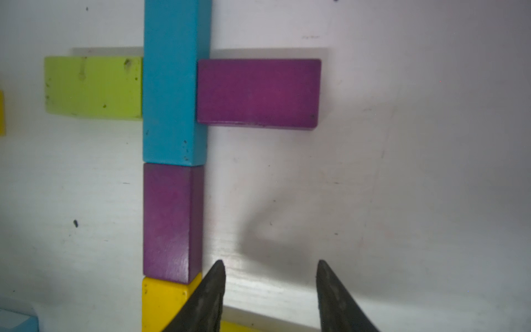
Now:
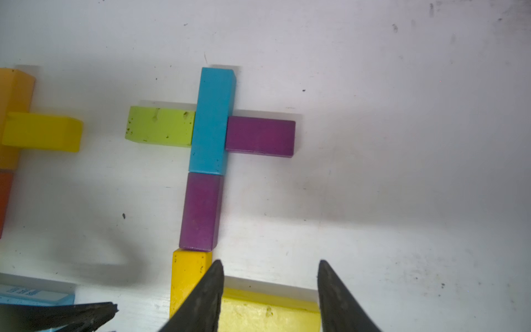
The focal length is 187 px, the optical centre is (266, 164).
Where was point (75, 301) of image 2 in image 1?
[40, 328]
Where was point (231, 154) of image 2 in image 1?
[211, 128]
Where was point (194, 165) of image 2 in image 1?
[150, 152]
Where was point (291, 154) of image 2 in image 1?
[313, 125]
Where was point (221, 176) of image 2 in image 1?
[196, 167]
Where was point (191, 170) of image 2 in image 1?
[146, 160]
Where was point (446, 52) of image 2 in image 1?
out of view
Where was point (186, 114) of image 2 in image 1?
[128, 63]
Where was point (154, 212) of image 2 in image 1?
[113, 219]
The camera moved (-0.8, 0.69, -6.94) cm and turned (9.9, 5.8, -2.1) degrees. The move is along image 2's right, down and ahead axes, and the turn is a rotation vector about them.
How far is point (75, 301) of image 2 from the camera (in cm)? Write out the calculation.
Match in image 1: (40, 328)
Lens distortion: small, but non-square pixels can throw off triangulation
Depth by eye ≈ 16.7 cm
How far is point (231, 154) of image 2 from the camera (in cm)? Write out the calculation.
Match in image 1: (211, 128)
Lens distortion: small
Without the rotation = (211, 128) rotated by (-9.9, -5.8, 2.1) degrees = (192, 158)
Parallax in x = 192 - 231 = -39 px
Pixels from centre = 192 - 266 = -74 px
Depth = (focal length · move right - pixels from centre · move ahead) / parallax = (187 · (-0.8) - (-74) · (-6.94)) / (-39) = (-149.6 - 513.56) / (-39) = -663.16 / (-39) = 17.0 cm
